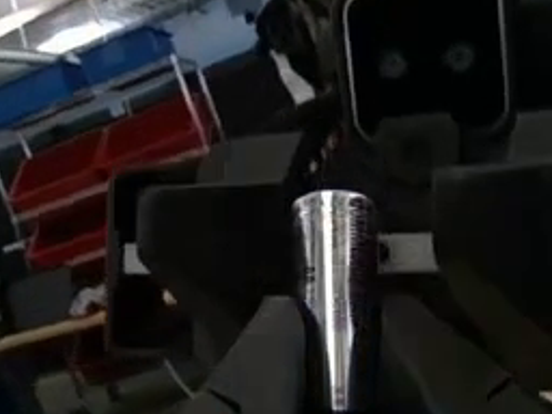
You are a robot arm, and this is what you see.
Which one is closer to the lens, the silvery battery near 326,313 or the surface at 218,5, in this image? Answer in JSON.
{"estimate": "silvery battery near 326,313"}
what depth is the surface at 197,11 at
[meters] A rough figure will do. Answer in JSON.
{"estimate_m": 4.61}
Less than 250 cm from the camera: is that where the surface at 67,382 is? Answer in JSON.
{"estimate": false}
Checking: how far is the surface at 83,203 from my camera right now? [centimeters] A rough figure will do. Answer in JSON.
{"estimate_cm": 358}
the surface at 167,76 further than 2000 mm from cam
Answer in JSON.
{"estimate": true}
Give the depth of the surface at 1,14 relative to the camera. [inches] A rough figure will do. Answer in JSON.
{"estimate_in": 180}
